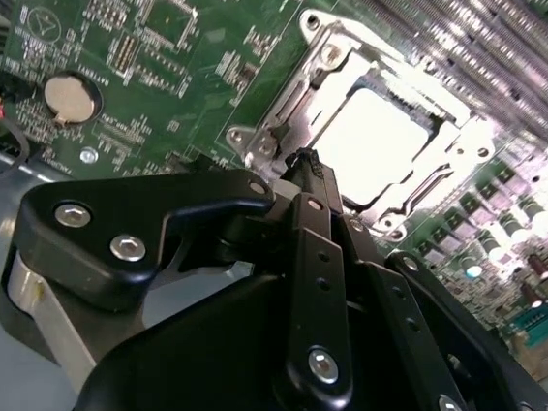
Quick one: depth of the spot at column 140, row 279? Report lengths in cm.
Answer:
approximately 7.2cm
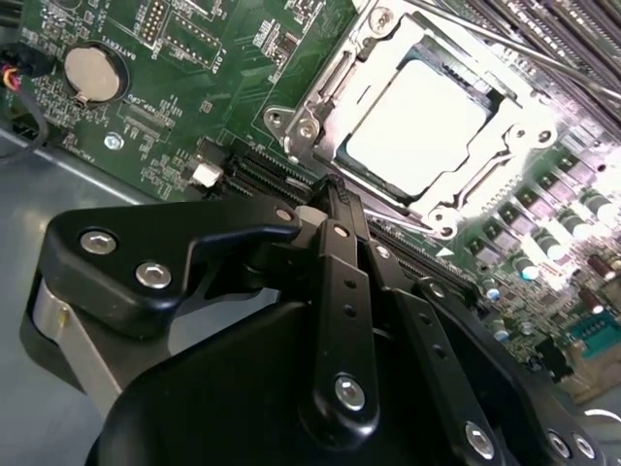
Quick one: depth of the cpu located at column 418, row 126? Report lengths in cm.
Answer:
approximately 14.8cm
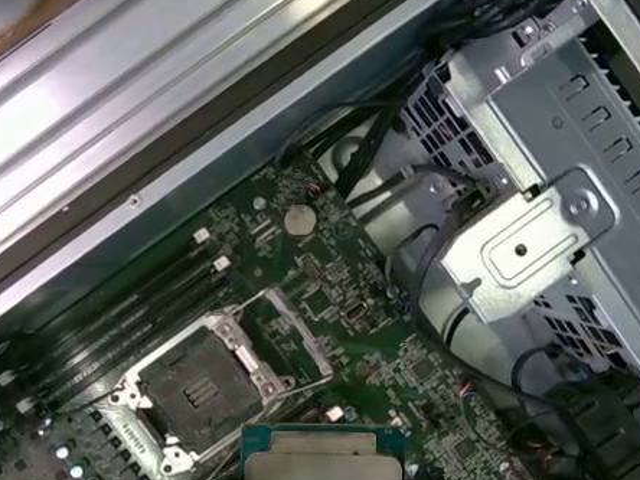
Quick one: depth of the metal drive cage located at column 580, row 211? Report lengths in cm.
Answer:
approximately 29.2cm
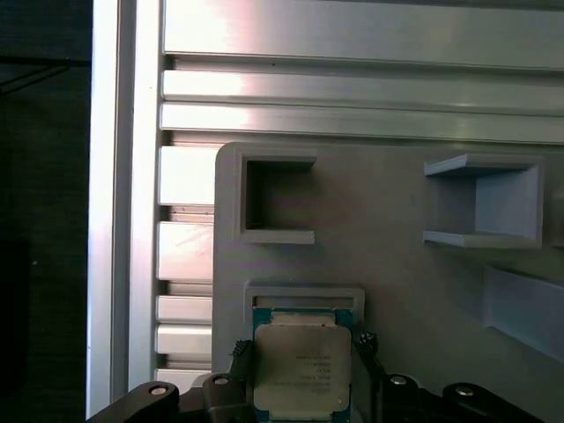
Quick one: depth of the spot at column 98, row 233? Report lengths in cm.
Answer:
approximately 18.5cm
